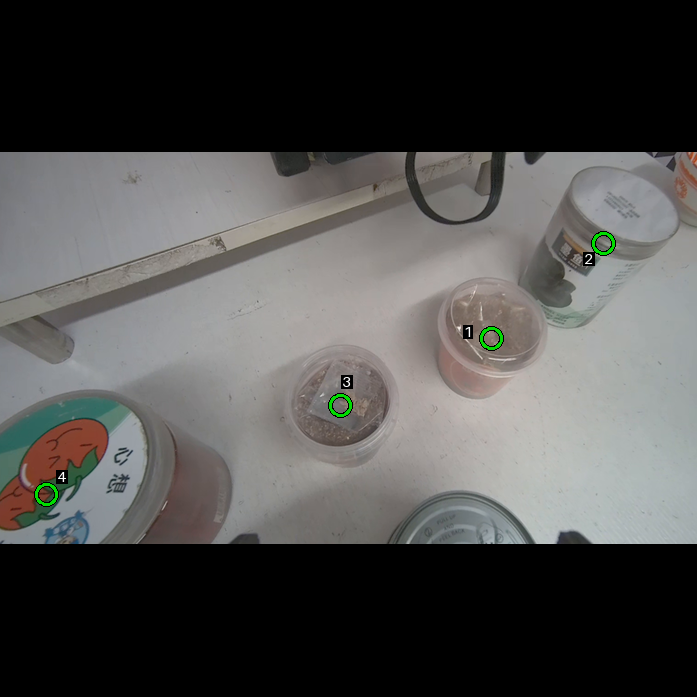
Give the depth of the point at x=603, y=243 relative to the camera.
Close to 0.227 meters.
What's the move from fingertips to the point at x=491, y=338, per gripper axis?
The fingertips need to go 0.069 meters right, 0.006 meters up and 0.140 meters forward.
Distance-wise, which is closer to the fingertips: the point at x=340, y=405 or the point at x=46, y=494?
closer: the point at x=340, y=405
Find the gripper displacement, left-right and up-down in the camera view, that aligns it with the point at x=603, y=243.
You'd go 0.155 meters right and 0.061 meters up.
